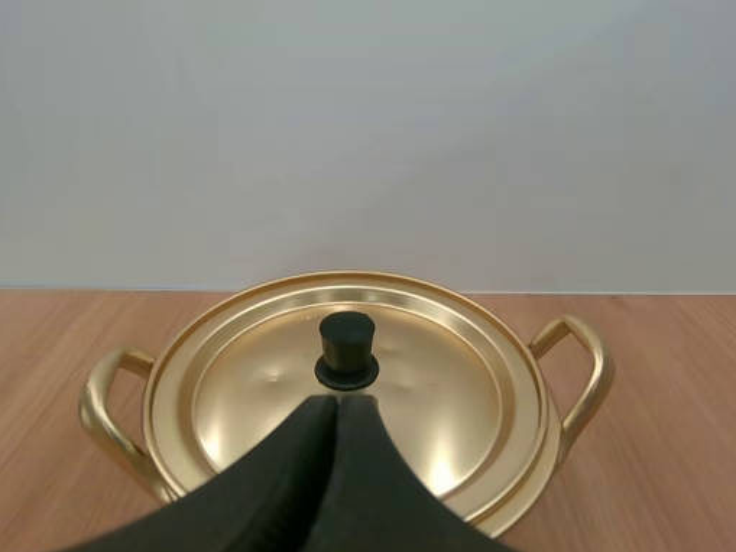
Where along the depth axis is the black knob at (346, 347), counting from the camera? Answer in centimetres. 22.5 cm, roughly.
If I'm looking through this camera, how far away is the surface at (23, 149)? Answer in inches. Roughly 15.5 in.
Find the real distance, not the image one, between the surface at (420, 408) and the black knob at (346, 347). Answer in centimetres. Somewhere around 3.8 cm.
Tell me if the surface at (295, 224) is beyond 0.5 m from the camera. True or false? false
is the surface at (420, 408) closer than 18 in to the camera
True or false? true
